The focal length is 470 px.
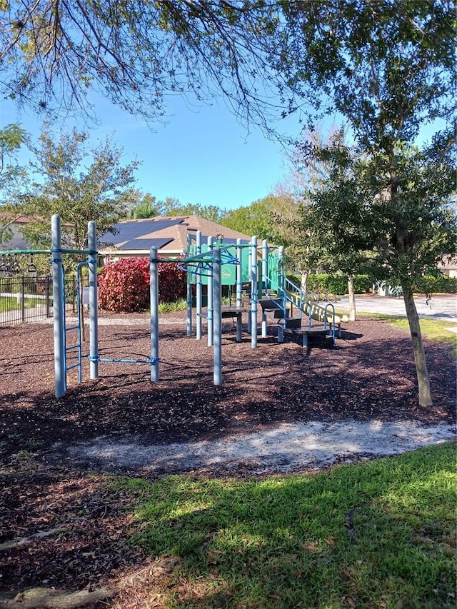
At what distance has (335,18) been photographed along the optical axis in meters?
5.08

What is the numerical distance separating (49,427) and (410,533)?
3.93 metres

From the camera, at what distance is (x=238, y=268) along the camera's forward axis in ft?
37.0

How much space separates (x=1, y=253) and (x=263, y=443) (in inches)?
193

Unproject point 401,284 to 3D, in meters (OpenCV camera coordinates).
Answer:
(2.06, -0.24, 5.55)

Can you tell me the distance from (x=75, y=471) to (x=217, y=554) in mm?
1919

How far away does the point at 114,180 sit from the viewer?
1014 cm

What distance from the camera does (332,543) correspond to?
257 cm

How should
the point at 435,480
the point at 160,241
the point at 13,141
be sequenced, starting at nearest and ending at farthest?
1. the point at 435,480
2. the point at 13,141
3. the point at 160,241

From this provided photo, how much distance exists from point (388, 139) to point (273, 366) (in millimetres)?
4446

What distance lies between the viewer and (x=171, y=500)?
128 inches

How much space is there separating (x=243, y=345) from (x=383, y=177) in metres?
5.99

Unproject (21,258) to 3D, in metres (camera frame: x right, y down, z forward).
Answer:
(-4.90, -1.10, 11.02)

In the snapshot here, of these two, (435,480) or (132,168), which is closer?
(435,480)

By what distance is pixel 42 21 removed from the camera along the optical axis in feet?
20.3

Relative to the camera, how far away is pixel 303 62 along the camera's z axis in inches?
217

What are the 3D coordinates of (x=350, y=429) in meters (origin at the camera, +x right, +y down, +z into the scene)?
(1.37, 1.41, 5.26)

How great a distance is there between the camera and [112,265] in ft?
60.8

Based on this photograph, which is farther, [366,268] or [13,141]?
[13,141]

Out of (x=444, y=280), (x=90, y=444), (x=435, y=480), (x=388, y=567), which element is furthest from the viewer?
(x=444, y=280)

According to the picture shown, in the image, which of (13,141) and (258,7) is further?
(13,141)

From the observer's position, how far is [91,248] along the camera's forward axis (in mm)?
6980

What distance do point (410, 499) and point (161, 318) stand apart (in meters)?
13.6
